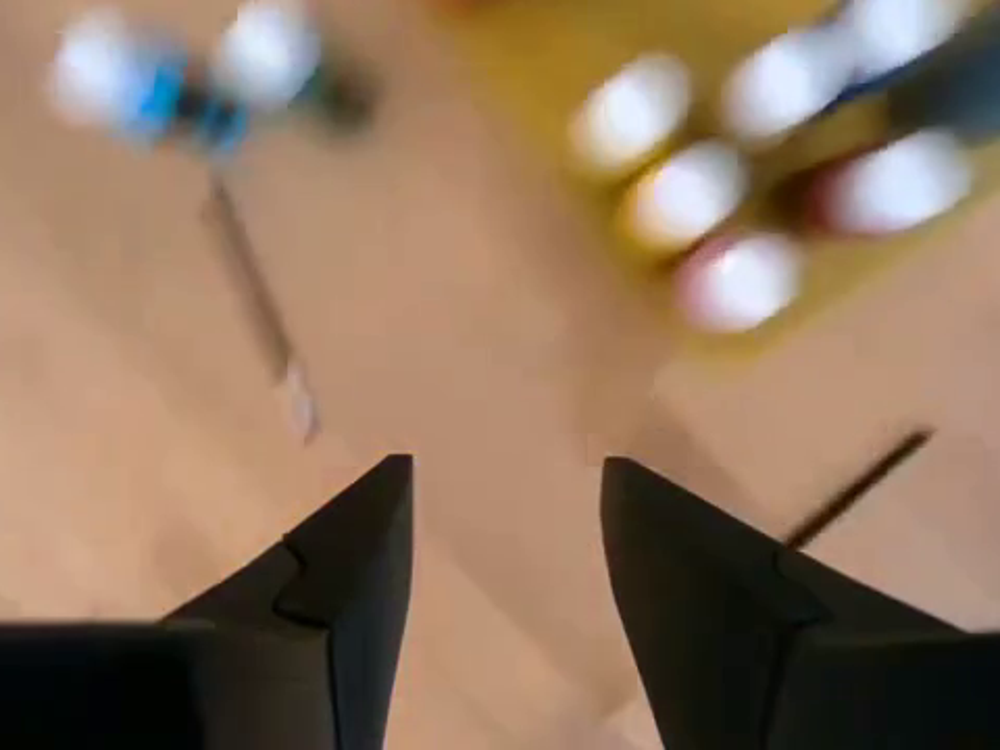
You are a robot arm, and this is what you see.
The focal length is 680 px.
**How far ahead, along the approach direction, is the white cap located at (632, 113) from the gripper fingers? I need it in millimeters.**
138

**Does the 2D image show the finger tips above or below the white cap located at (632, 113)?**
below

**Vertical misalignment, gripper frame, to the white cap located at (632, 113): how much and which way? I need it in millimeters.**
up by 57

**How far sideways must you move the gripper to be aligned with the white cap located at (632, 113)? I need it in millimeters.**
right by 48

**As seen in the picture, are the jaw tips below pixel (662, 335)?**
yes

